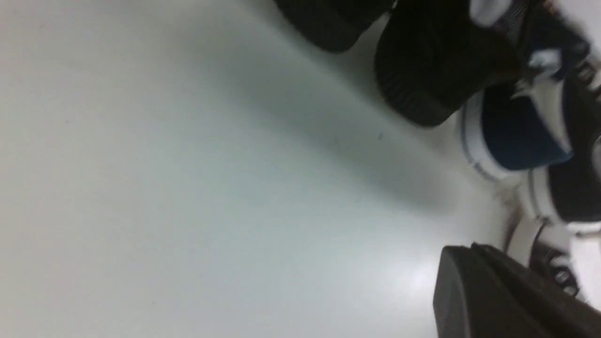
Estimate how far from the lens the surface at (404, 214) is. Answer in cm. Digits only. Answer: 44.0
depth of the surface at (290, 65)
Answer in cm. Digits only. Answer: 39.5
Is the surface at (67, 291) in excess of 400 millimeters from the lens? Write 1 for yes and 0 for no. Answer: 0
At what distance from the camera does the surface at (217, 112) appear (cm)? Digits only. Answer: 33.3
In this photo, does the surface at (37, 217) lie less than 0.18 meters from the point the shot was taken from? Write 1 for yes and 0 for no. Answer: 0
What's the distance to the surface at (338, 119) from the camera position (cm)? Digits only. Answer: 41.6
